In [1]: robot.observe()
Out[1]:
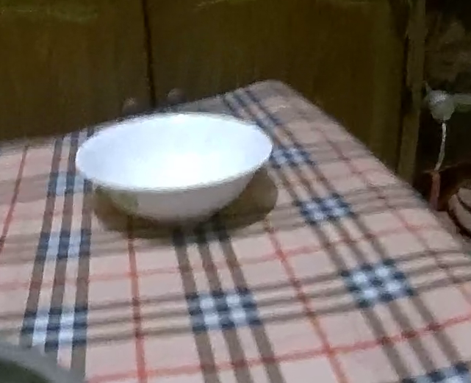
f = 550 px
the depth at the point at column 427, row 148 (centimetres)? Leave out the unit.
97.2

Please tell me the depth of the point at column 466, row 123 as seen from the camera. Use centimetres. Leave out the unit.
112.5

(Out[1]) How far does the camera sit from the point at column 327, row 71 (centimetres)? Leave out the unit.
76.6

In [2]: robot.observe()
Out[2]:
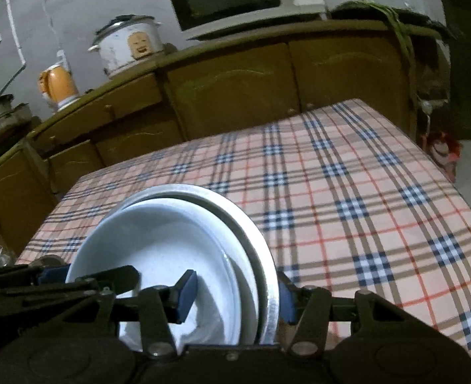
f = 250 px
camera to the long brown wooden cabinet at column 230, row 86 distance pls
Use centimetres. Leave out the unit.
68.6

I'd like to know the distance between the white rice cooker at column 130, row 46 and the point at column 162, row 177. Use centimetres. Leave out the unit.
62.7

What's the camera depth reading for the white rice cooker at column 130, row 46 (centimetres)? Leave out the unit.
76.4

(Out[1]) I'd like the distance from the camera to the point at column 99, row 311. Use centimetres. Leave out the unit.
31.4

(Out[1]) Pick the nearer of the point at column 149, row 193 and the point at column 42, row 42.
point at column 149, row 193

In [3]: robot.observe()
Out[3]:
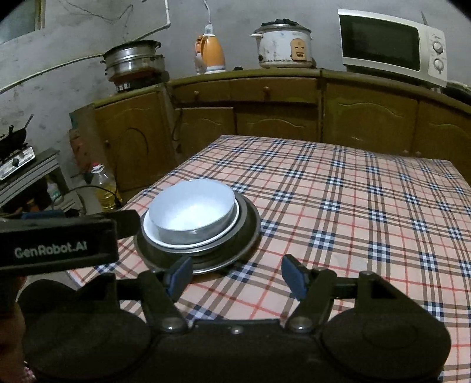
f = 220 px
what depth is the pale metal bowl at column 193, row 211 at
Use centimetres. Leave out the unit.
34.9

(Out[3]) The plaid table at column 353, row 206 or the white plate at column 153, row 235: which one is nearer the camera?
white plate

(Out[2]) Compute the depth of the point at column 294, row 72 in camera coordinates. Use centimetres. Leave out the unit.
63.7

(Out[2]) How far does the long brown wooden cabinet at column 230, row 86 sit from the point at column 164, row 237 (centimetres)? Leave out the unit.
63.2

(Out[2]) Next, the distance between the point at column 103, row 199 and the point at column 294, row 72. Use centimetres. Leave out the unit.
60.4

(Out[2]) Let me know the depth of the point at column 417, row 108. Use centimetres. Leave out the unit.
61.8

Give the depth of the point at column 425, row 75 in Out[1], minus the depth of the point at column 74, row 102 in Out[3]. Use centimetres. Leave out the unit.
-50.0

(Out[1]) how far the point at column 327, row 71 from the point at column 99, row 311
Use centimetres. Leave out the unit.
55.6

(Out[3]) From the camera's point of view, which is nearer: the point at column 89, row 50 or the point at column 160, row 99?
point at column 160, row 99

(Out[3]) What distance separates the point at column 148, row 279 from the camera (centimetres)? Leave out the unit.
8.4

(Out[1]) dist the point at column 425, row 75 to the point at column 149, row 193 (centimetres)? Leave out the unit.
71.9

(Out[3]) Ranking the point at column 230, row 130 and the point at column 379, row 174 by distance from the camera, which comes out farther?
point at column 230, row 130

